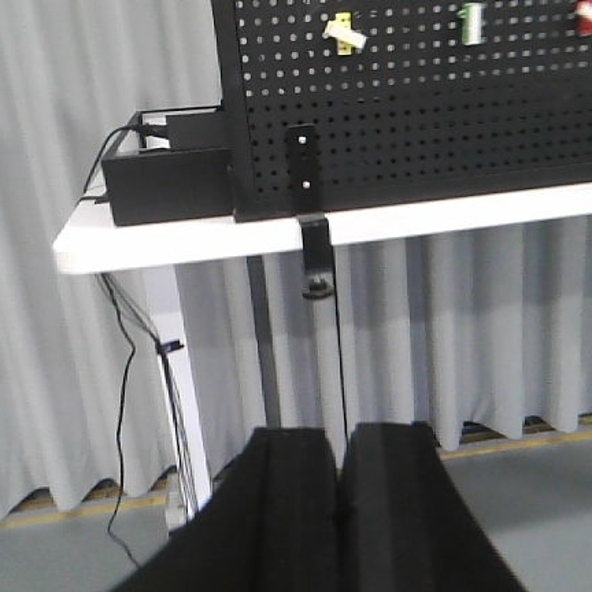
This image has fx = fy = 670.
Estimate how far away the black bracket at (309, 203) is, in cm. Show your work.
Actual span: about 17.9 cm
Opposite edges: (300, 124), (321, 297)
Span in the image = sqrt((321 - 300)^2 + (297 - 124)^2) = 174 px
Depth = focal length * actual span / span in the image = 670 * 17.9 / 174 = 68.9 cm
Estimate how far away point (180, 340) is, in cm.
97.8
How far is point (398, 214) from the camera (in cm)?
71.2
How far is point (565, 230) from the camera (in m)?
1.513
